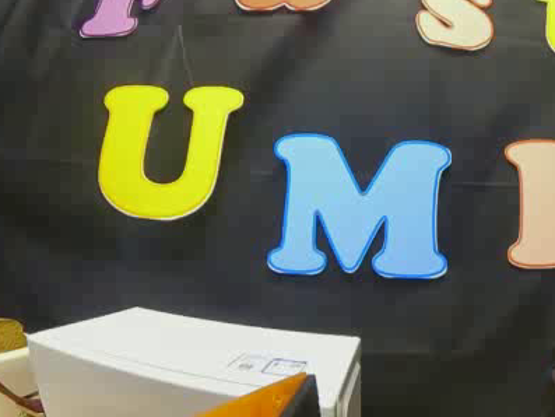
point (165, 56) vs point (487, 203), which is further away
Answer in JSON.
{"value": "point (165, 56)"}
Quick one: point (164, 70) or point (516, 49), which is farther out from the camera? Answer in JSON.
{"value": "point (164, 70)"}
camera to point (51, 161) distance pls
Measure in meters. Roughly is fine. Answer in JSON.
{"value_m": 1.00}
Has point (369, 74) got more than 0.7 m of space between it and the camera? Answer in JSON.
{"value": true}
